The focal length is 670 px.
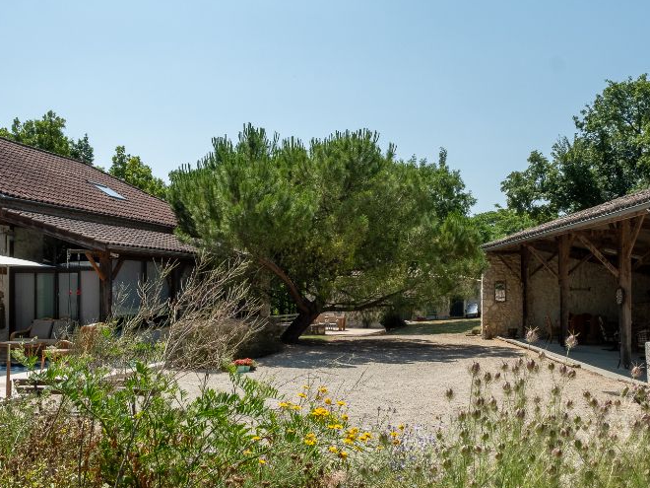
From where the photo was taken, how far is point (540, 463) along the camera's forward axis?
9.58ft

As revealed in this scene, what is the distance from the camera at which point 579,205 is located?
2727 centimetres

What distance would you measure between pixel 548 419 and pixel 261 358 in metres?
11.4

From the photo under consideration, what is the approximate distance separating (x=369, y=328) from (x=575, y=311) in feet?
35.3

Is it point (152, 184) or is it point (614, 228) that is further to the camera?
point (152, 184)

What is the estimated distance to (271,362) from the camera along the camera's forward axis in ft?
44.7

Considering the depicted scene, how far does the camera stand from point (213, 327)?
4797mm

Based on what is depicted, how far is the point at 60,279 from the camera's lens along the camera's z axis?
619 inches

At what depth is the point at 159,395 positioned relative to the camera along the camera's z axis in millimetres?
3474

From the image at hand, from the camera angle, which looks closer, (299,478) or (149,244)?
(299,478)

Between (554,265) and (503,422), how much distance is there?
16231 millimetres

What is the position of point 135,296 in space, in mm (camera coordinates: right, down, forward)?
(-4839, 1334, 17006)

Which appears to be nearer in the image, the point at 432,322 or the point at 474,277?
the point at 474,277

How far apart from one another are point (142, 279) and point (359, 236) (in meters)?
6.46

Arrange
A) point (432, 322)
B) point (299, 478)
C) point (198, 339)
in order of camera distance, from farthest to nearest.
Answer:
point (432, 322) > point (198, 339) > point (299, 478)

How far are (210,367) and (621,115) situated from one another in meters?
30.4

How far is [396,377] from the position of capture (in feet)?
38.9

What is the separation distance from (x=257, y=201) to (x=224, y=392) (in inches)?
436

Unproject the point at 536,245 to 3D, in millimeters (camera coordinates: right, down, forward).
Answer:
(5768, 63, 18569)

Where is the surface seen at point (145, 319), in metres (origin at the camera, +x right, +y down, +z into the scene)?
(-1.11, 0.47, 4.13)

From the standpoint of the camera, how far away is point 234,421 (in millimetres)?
3550

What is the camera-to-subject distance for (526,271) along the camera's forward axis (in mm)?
18520

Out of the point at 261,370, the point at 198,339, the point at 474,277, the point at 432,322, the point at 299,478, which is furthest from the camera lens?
the point at 432,322
